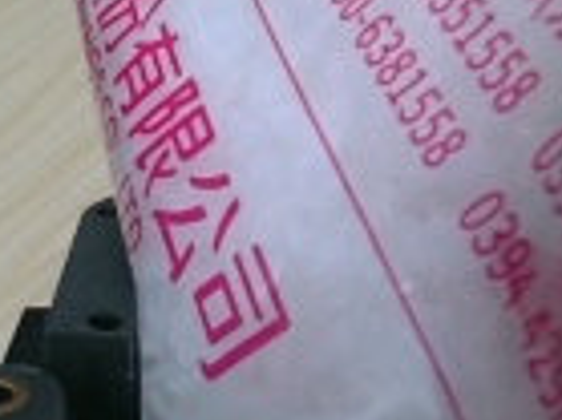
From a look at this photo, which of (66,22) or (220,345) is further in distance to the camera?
(66,22)

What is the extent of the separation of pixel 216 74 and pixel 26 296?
176 millimetres

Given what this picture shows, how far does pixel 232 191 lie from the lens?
0.203 ft

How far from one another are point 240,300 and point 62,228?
0.625 feet

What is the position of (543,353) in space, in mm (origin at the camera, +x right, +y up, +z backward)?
(15, -8, -51)

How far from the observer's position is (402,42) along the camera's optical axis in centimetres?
6.1

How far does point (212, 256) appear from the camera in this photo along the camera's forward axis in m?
0.06

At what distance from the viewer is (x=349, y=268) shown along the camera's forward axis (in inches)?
2.23

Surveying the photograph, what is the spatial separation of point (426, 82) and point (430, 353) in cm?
1.8

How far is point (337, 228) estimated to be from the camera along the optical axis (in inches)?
2.28

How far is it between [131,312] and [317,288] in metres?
0.02

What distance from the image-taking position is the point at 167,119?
2.66 inches

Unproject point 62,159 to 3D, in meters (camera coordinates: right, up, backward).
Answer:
(-0.065, 0.015, -0.260)

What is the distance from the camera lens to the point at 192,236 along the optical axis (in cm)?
6.2

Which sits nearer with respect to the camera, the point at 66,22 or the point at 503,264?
the point at 503,264

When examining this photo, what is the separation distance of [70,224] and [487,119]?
7.83 inches

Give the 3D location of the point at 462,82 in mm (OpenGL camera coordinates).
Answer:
(12, 8, -58)

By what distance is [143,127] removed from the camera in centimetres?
6.9

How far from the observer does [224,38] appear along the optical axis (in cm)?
6.8
